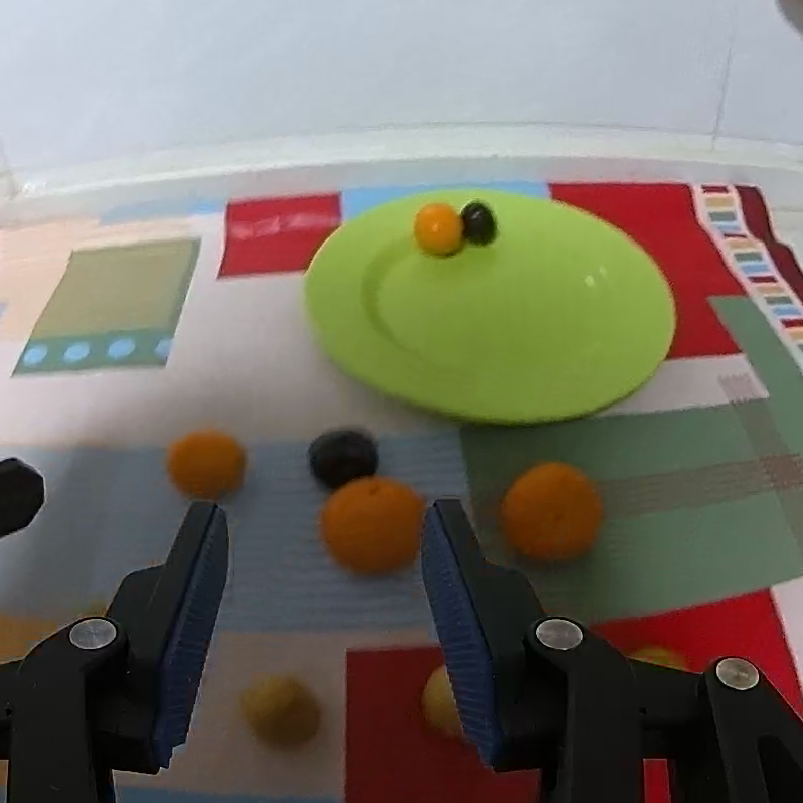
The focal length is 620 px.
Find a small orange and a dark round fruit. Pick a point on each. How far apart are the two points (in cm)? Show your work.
Small orange: at (373, 518), depth ≈ 22.8 cm
Dark round fruit: at (345, 455), depth ≈ 26.4 cm
Gap in the image plane ≈ 2.1 cm
Depth gap = 26.4 − 22.8 = 3.6 cm
Total distance = √(gap in the image plane² + depth gap²) = √(2.1² + 3.6²) = 4.2 cm
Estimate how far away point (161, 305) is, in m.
0.398
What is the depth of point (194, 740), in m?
0.194
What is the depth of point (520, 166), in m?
0.435
